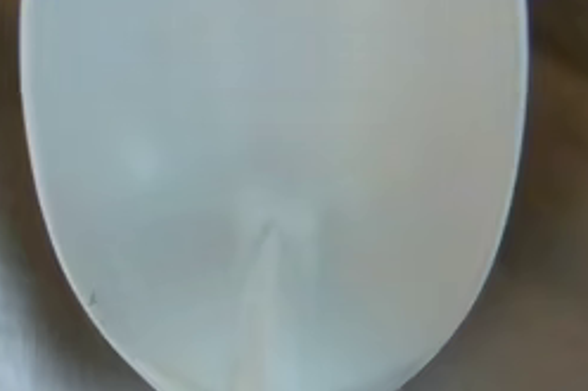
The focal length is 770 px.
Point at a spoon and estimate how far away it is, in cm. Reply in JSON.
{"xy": [278, 50], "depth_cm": 6.9}
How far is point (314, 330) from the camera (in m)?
0.084
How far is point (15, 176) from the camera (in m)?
0.079
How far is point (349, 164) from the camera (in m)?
0.074
